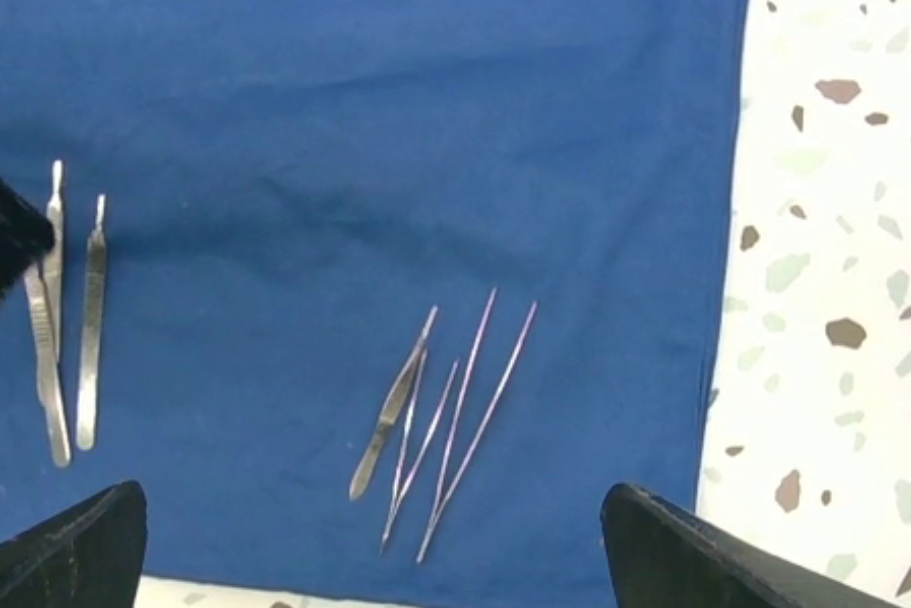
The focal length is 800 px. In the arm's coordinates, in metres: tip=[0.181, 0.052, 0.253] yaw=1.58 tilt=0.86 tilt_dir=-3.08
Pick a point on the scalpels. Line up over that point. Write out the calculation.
Scalpels: pixel (51, 383)
Where the gripper would land: (413, 435)
Gap right in the picture ≈ -0.180 m
Gap up in the picture ≈ 0.026 m
Picture right, in the arm's axes = (cos(yaw), sin(yaw)) = (cos(1.58), sin(1.58)) = (-0.009, 1.000)
Picture up, in the arm's axes = (-sin(yaw), cos(yaw)) = (-1.000, -0.009)
Move = gap right · picture right + gap up · picture up = -0.180 · (-0.009, 1.000) + 0.026 · (-1.000, -0.009) = (-0.024, -0.180) m
Goal = tip + move = (0.181, 0.052) + (-0.024, -0.180) = (0.157, -0.128) m
Distance to move = √((-0.024)² + (-0.180)²) = 0.182 m
Lined up before moving (within 0.02 m)? 0.182 ≥ 0.02, so no
